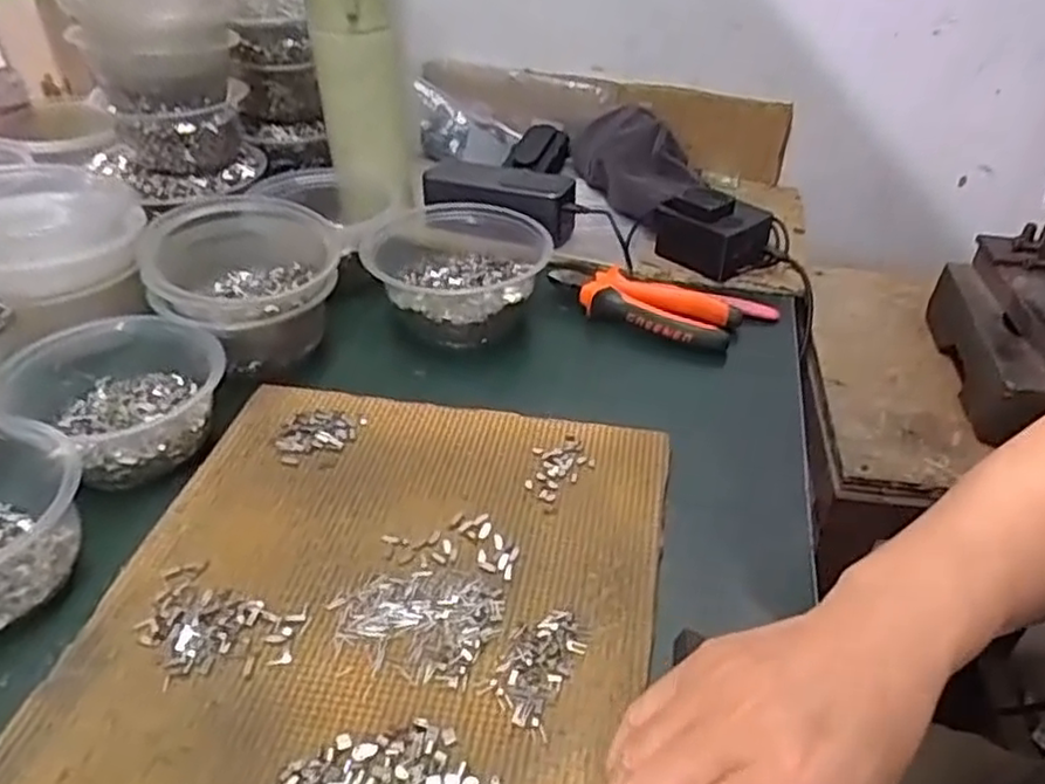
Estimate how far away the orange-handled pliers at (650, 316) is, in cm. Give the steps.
Edge pixels: (548, 277), (731, 332)
True size across the view ≈ 15.3 cm
Size in the image = sqrt((731 - 548)^2 + (332 - 277)^2) = 191 px
Focal length ≈ 770 px
Depth = focal length * true size / size in the image = 770 * 15.3 / 191 = 61.7 cm
